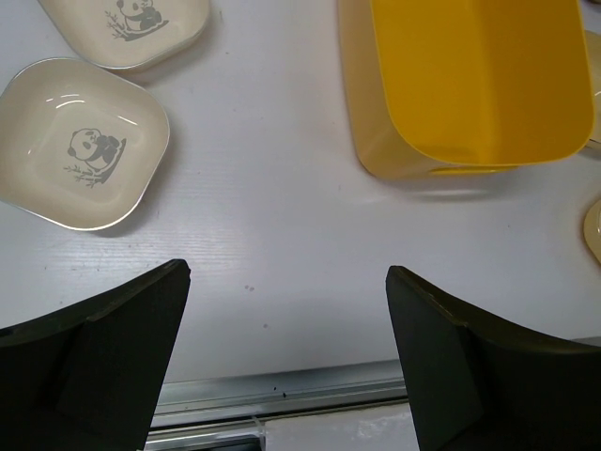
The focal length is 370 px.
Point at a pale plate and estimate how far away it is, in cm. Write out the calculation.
Pixel: (84, 133)
Edge pixels: (42, 216), (105, 71)
Size in the image = sqrt((105 - 42)**2 + (216 - 71)**2) = 158 px
True size ~ 14.9 cm
Depth = focal length * true size / size in the image = 370 * 14.9 / 158 = 34.9 cm
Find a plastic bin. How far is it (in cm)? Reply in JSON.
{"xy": [468, 86], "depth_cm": 44.3}
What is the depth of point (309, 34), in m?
0.42
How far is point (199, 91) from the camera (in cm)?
38.4
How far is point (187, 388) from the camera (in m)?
0.35
